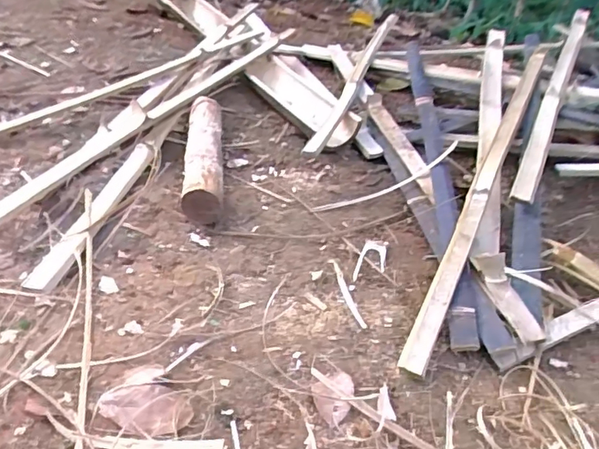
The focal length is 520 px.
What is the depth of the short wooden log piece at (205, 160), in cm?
86.2
